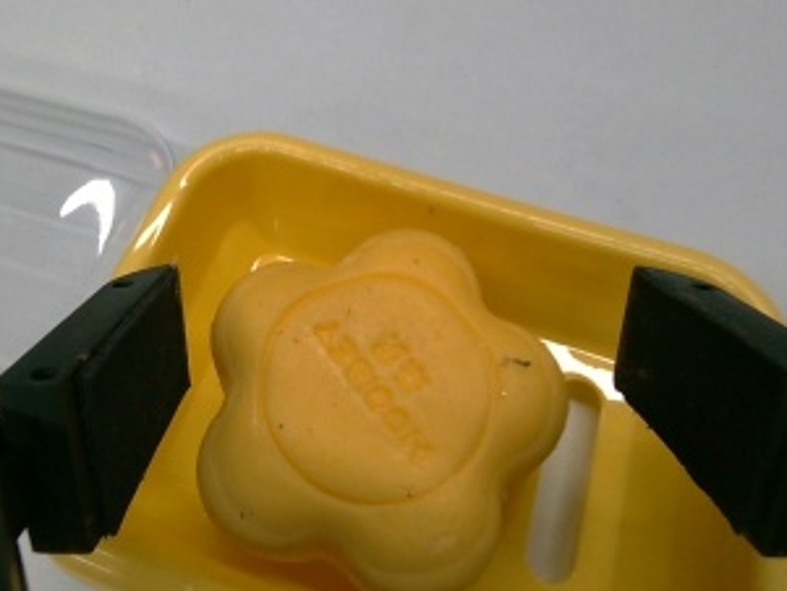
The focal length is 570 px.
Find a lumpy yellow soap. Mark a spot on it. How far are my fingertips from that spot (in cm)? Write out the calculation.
Where the fingertips would meet: at (396, 320), depth: about 11.2 cm
Lumpy yellow soap: at (396, 404), depth: about 8.9 cm
Ahead = object depth - fingertip depth = 8.9 - 11.2 = -2.3 cm
Right of the fingertips: about -0.2 cm
Down from the fingertips: about 1.1 cm
Distance = sqrt(ahead^2 + right^2 + down^2) = sqrt((-2.3)^2 + (-0.2)^2 + 1.1^2) = 2.6 cm
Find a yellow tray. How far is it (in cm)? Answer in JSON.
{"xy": [270, 197], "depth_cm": 13.3}
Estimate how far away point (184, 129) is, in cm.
17.1
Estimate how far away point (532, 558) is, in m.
0.119
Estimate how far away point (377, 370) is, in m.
0.092
